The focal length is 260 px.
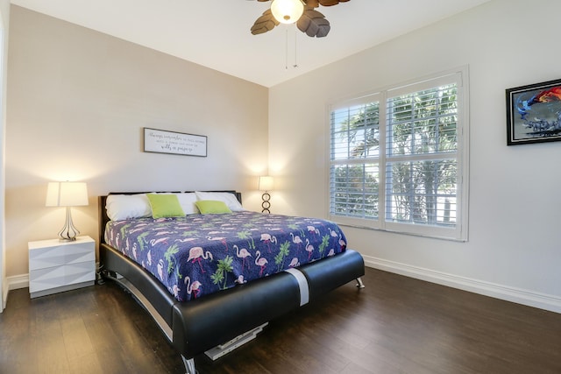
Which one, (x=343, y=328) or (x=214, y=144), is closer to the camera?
(x=343, y=328)

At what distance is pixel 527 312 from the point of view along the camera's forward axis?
223cm

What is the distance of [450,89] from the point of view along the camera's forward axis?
2.79 m

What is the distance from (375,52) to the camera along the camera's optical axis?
3.40 meters

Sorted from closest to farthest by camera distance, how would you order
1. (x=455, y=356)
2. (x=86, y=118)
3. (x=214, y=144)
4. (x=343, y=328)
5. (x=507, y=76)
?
1. (x=455, y=356)
2. (x=343, y=328)
3. (x=507, y=76)
4. (x=86, y=118)
5. (x=214, y=144)

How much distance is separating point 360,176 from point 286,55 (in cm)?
197

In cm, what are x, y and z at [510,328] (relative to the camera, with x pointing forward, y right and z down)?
(196, 172, 106)

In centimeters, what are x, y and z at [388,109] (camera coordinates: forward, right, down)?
(328, 135, -96)

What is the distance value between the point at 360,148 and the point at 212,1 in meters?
2.39

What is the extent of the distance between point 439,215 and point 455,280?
0.69 m

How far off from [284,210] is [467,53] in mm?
3213

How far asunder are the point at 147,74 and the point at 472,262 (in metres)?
4.42

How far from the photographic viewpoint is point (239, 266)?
1817mm

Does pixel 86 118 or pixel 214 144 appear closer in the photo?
pixel 86 118

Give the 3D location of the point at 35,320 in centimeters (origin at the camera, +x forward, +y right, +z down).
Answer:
(206, -192, 104)

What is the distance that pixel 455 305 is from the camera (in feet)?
7.76

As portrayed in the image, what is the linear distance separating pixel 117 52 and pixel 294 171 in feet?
9.59

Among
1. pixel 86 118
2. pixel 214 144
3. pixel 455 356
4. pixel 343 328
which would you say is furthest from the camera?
pixel 214 144

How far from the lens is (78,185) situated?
2682mm

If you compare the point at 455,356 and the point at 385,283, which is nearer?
the point at 455,356

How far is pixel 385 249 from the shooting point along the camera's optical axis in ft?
10.9

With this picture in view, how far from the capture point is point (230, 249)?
1815mm

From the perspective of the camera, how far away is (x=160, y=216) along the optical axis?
3000 mm
